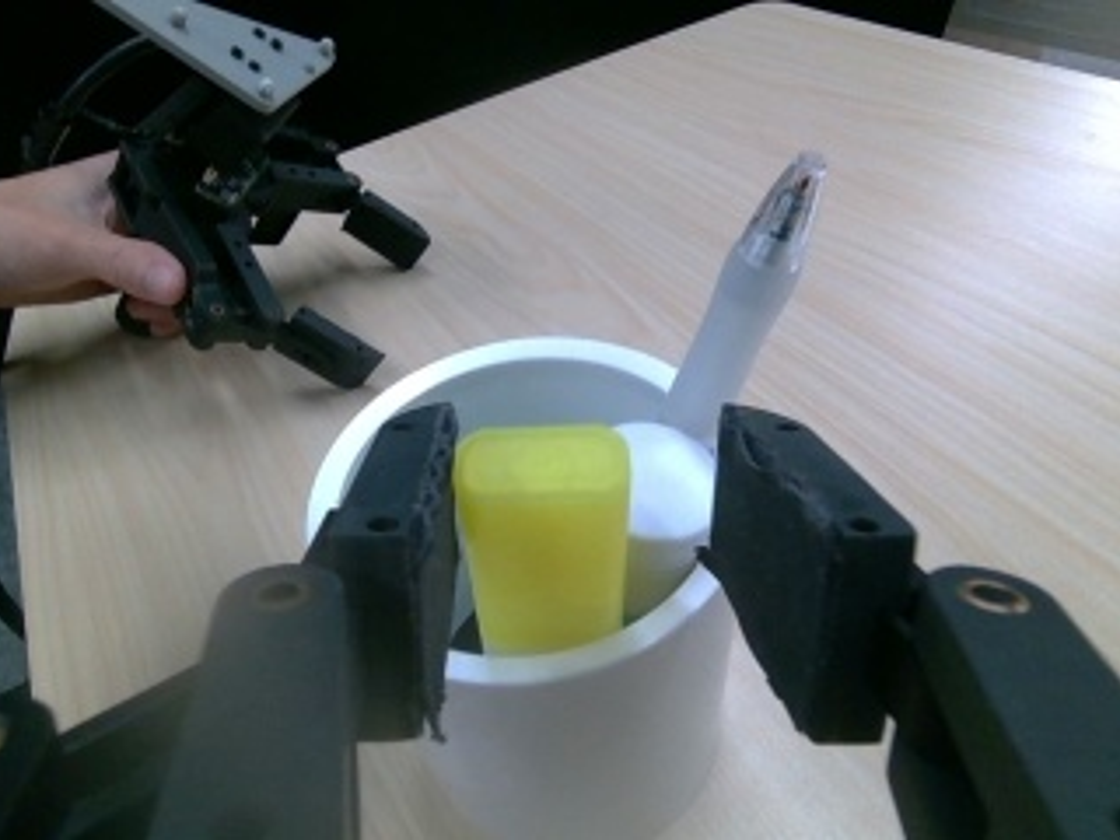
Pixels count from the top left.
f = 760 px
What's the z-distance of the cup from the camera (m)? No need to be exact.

0.14 metres

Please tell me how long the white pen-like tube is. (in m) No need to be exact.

0.05 metres

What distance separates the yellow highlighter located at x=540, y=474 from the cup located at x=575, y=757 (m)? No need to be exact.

0.07 metres

